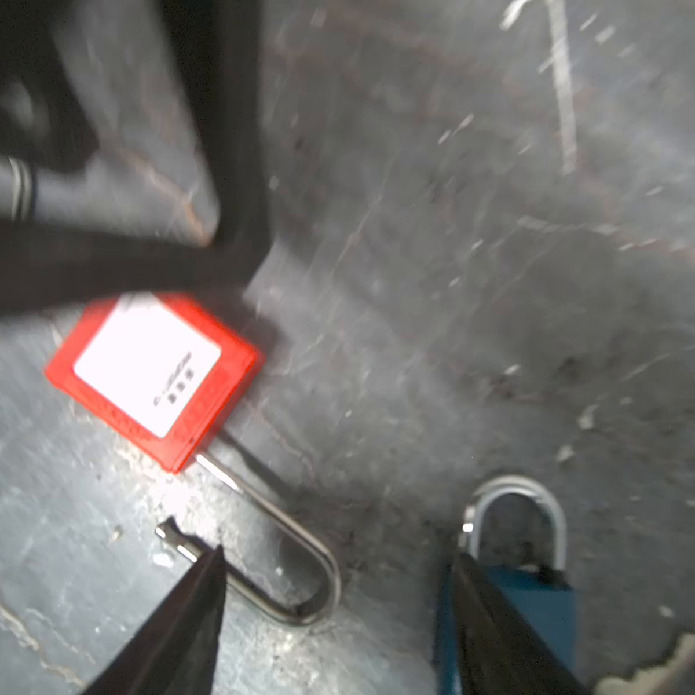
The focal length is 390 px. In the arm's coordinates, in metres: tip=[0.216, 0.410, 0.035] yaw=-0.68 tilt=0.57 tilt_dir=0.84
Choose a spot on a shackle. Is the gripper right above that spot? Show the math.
Shackle: at (289, 578)
Where the gripper would land: (331, 526)
Gap right in the image ≈ -0.013 m
Gap up in the image ≈ -0.014 m
Image right, in the arm's axes = (cos(yaw), sin(yaw)) = (cos(-0.68), sin(-0.68)) = (0.778, -0.629)
Image up, in the arm's axes = (-sin(yaw), cos(yaw)) = (0.629, 0.778)
Move = gap right × image right + gap up × image up = -0.013 × (0.778, -0.629) + (-0.014) × (0.629, 0.778) = (-0.019, -0.003) m
Target = tip + move = (0.216, 0.410) + (-0.019, -0.003) = (0.197, 0.407) m
Length of the move = √((-0.019)² + (-0.003)²) = 0.019 m
Lined up (within 0.02 m)? 0.019 < 0.02, so yes
